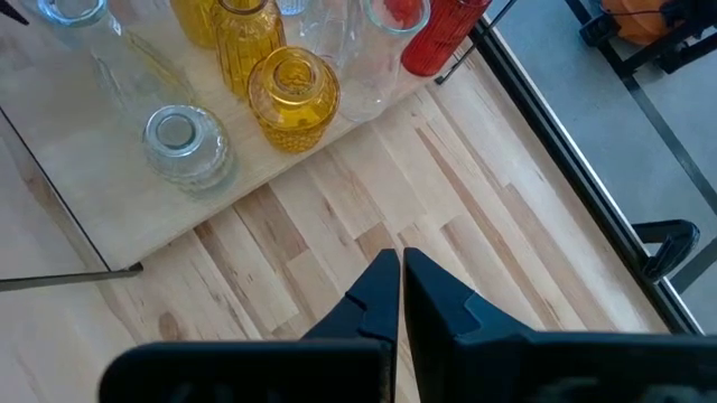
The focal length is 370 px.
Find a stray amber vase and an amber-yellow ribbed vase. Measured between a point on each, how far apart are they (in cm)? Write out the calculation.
Stray amber vase: pixel (292, 78), depth ≈ 27.0 cm
Amber-yellow ribbed vase: pixel (195, 33), depth ≈ 33.1 cm
Offset in the image plane ≈ 12.0 cm
Depth offset = 33.1 - 27.0 = 6.1 cm
Straight-line distance = √(offset in the image plane² + depth offset²) = √(12.0² + 6.1²) = 13.5 cm
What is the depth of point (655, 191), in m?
1.579
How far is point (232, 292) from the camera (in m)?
0.366
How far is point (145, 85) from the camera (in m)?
0.271
